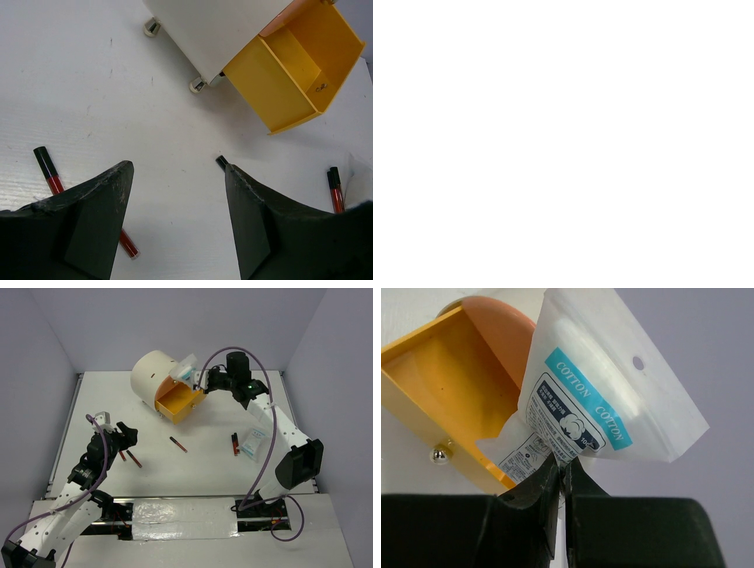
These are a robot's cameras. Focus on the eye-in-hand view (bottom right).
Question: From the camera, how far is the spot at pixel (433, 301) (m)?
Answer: 0.38 m

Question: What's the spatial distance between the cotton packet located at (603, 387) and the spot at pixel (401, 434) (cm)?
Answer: 35 cm

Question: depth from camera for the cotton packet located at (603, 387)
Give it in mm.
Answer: 108 mm

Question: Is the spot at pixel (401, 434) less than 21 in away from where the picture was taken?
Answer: Yes

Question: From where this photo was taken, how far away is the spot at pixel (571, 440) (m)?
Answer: 0.12 m

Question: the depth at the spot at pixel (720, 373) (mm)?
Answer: 382 mm

